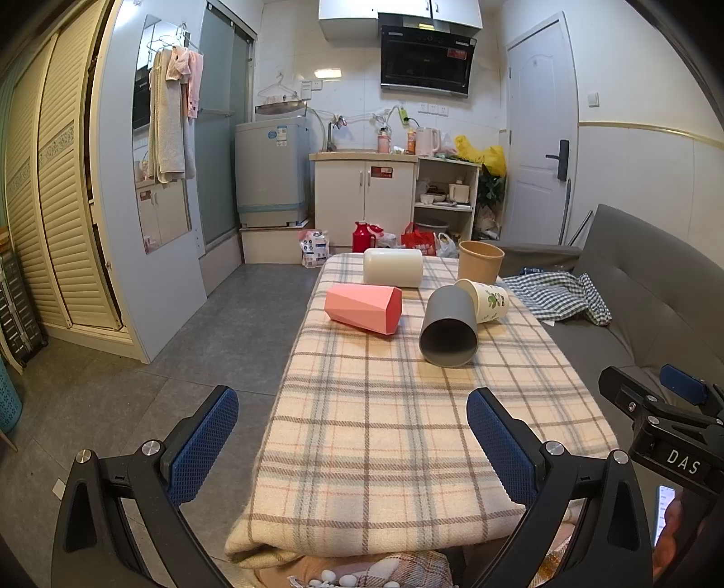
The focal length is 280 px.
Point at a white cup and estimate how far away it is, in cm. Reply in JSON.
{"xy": [392, 267], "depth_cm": 47.1}
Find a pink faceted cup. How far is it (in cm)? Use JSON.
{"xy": [364, 309], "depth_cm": 35.4}
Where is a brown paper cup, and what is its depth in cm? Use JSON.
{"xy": [479, 262], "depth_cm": 43.9}
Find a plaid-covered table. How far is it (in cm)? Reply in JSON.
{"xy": [385, 430], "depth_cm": 24.3}
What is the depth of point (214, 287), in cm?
164.1
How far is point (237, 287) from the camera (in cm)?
166.1
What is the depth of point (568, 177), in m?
1.056
